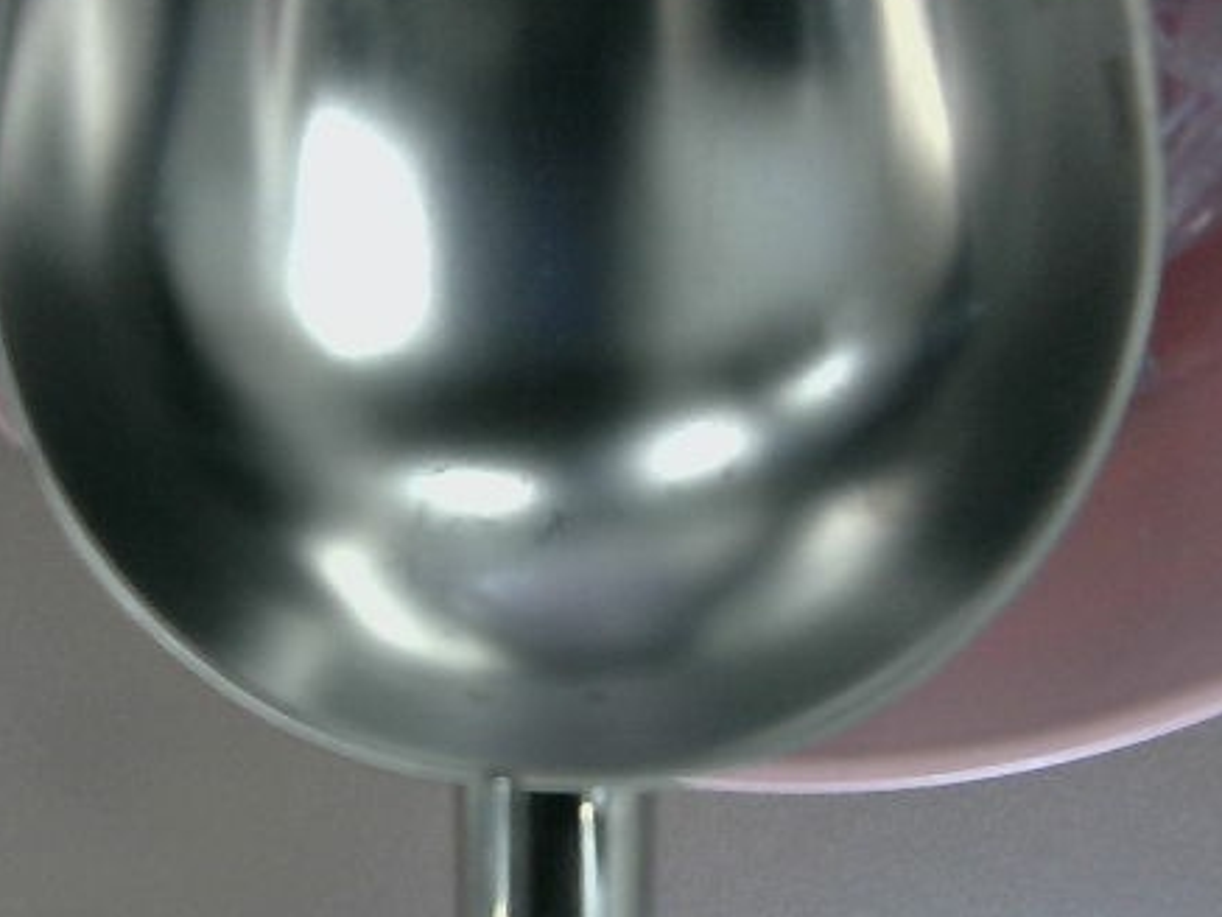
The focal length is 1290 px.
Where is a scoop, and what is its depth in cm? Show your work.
Pixel: (569, 269)
Endpoints: (54, 494), (1077, 494)
Apparent size = 1077 - 54 = 1023 px
Physical size: about 8.1 cm
Distance from the camera = focal length * physical size / apparent size = 1290 * 8.1 / 1023 = 10.2 cm
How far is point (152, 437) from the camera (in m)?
0.106
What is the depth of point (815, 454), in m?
0.103
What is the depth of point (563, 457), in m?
0.106
